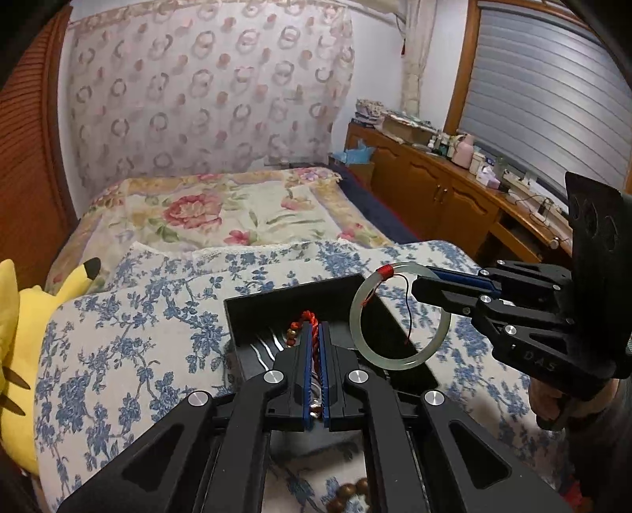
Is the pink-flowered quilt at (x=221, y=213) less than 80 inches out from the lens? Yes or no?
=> yes
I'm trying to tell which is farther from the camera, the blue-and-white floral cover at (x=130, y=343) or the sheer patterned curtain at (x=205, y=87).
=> the sheer patterned curtain
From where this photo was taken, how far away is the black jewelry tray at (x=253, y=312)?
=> 7.8 inches
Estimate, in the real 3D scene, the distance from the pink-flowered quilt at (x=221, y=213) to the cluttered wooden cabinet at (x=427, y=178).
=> 49.1 inches
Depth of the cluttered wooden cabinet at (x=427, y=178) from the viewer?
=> 54.2 inches
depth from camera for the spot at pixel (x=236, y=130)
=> 63.1 inches
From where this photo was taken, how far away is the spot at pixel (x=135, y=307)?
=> 8.6 inches
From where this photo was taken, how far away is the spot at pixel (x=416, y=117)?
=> 64.7 inches
